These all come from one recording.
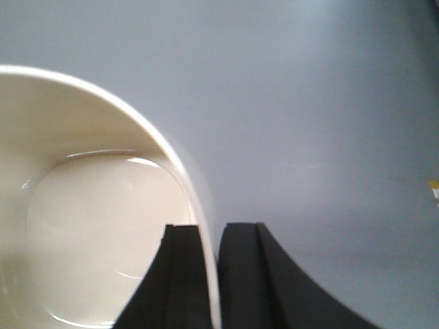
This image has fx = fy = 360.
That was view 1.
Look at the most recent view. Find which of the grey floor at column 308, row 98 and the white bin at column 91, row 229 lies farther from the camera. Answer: grey floor
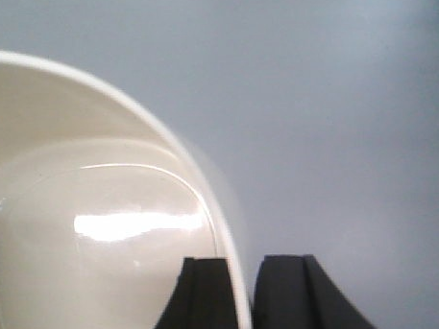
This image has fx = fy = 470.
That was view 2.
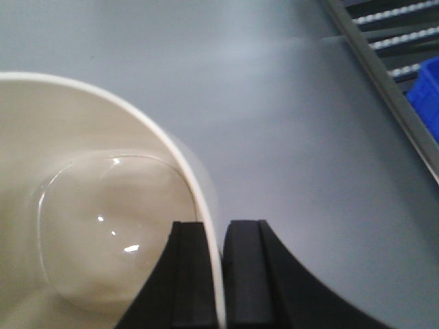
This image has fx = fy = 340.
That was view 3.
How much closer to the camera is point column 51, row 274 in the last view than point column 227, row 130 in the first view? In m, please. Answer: 1.14
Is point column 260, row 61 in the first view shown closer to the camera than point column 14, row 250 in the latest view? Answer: No.
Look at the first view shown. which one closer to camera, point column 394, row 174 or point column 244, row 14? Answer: point column 394, row 174
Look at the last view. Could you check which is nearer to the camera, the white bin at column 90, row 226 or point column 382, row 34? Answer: white bin at column 90, row 226
